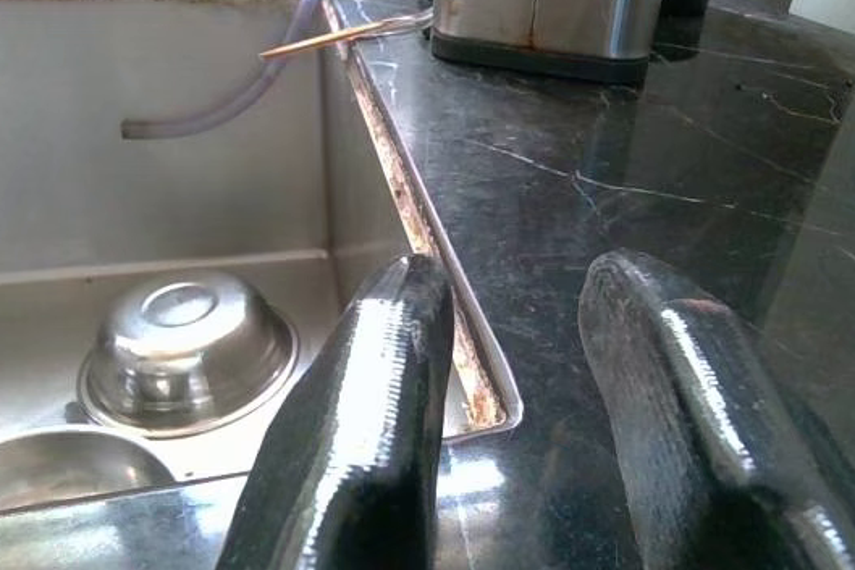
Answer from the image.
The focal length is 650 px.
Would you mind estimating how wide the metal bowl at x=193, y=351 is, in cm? approx. 13.4 cm
